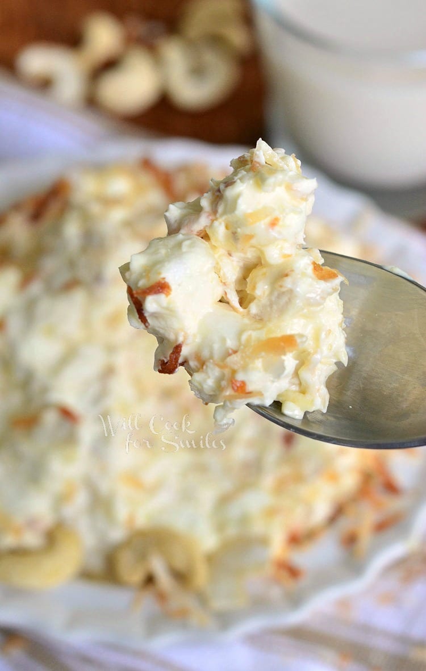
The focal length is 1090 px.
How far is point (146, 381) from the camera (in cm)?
32.2
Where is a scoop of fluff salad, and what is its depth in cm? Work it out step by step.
Location: (243, 290)
Edge pixels: (230, 162), (255, 403)
Apparent span = √((255 − 230)² + (403 − 162)²) = 242 px
Physical span ≈ 4.7 cm
Distance from the camera = focal length × physical span ÷ apparent span = 1090 × 4.7 ÷ 242 = 21.2 cm
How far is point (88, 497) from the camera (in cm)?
31.3
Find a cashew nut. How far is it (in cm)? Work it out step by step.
Location: (164, 548)
Edge pixels: (111, 555), (206, 560)
Apparent span = √((206 − 111)² + (560 − 555)²) = 95 px
Physical span ≈ 2.7 cm
Distance from the camera = focal length × physical span ÷ apparent span = 1090 × 2.7 ÷ 95 = 31.0 cm
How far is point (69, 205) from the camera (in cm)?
34.2
